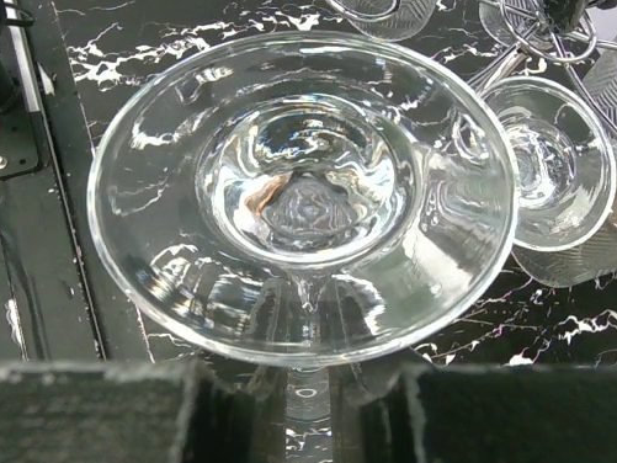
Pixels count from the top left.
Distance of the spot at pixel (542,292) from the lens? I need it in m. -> 0.551 m
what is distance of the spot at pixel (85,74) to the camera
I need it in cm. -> 54.7 cm
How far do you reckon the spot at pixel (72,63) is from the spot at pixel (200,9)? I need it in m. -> 0.168 m
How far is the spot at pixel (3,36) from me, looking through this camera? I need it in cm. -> 54.2 cm
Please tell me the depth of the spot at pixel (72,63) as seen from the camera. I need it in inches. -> 21.6 in
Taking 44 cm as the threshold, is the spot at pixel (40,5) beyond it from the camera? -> yep
